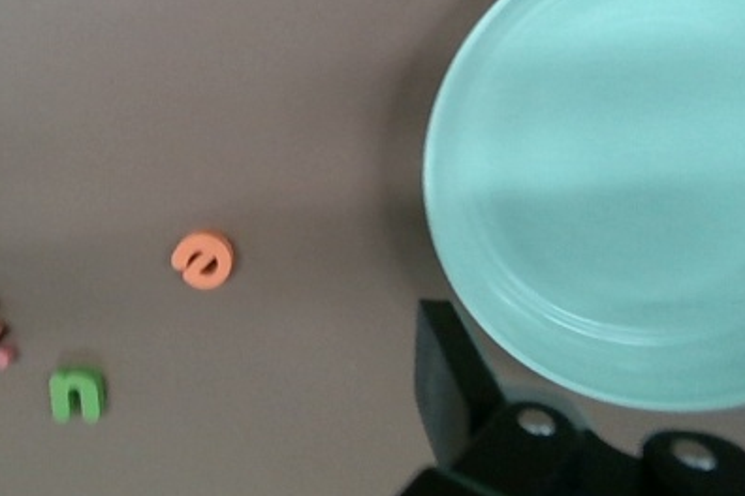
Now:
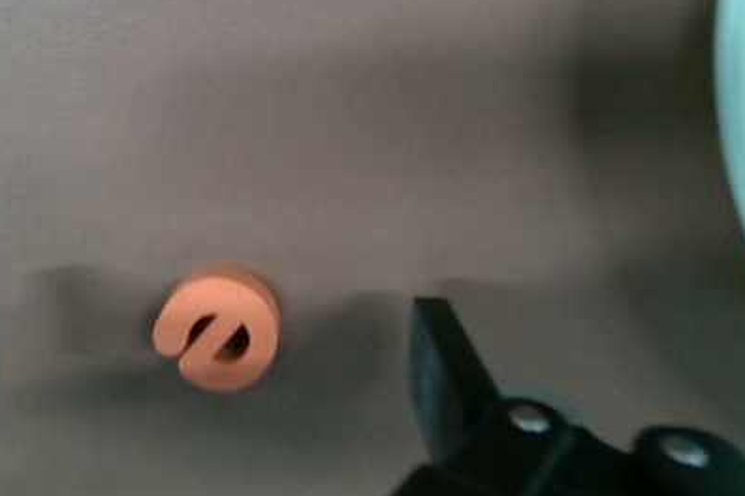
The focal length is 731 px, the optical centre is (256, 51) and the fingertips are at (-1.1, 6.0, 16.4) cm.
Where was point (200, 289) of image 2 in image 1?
[194, 239]
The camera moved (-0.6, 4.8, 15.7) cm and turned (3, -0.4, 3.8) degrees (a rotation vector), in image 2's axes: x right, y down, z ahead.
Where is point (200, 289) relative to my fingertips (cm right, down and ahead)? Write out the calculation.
Match in image 1: (194, 239)
Lens distortion: small, but the parallax is too slight for a reliable depth
Depth by eye ≈ 15.9 cm
Right of the camera = (x - centre x) × depth / focal length = (200 - 256) × 15.9 / 731 = -1.2 cm
Down from the camera = (y - centre y) × depth / focal length = (289 - 51) × 15.9 / 731 = 5.2 cm
Offset = (right, down, depth) - fingertips = (-1.2, 5.2, 15.9) - (-1.1, 6.0, 16.4) = (-0.1, -0.8, -0.5) cm
Between the fingers? yes
